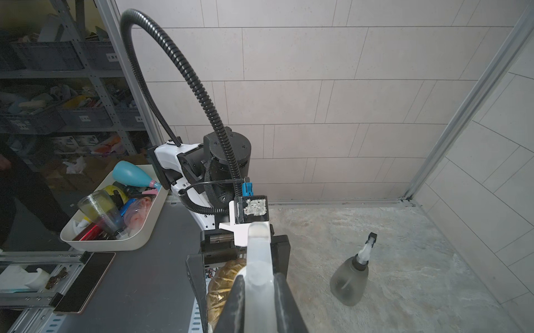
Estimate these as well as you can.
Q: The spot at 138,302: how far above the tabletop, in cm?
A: about 0.0 cm
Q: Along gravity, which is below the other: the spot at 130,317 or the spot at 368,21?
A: the spot at 130,317
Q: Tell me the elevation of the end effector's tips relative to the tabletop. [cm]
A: about 48.5 cm
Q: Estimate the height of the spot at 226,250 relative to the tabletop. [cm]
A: about 35.4 cm
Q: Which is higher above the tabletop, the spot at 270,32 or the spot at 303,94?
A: the spot at 270,32
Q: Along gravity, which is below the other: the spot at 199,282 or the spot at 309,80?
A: the spot at 199,282
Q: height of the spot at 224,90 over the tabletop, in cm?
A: about 40.1 cm
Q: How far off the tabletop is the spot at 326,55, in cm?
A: about 49.0 cm
